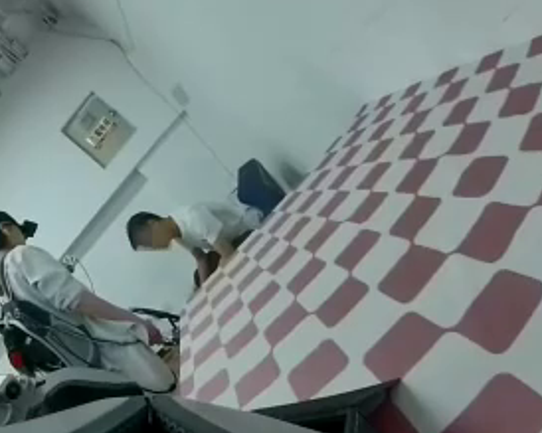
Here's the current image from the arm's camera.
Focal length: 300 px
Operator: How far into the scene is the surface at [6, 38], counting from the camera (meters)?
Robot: Approximately 1.699 meters.
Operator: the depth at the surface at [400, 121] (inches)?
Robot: It's about 30.9 inches away.
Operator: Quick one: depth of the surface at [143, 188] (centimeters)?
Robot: Around 248.1 centimeters.
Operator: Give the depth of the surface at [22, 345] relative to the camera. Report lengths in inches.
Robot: Maybe 26.5 inches.
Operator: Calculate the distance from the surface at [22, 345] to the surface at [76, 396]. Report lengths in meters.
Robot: Straight line: 0.779 meters.
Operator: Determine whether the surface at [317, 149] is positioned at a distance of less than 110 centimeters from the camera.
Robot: no
